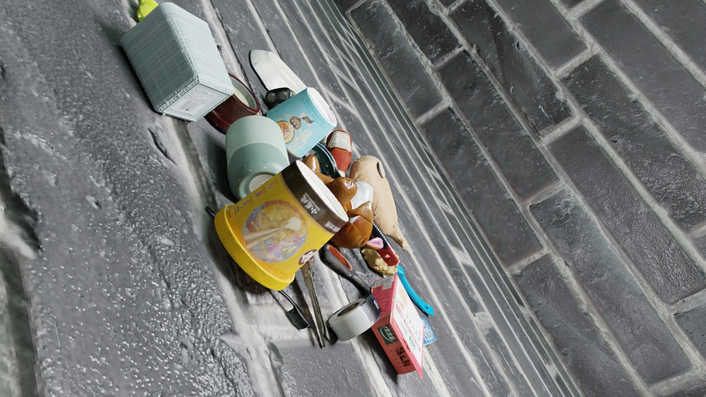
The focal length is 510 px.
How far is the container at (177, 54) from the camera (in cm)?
64.7
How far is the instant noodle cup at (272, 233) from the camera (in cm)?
58.9
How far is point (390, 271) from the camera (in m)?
0.981
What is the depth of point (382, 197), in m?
1.032
